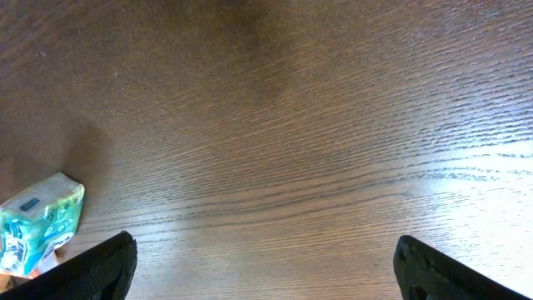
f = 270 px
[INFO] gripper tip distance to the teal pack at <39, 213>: 7.9 inches
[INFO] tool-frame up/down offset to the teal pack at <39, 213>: 2.2 inches down
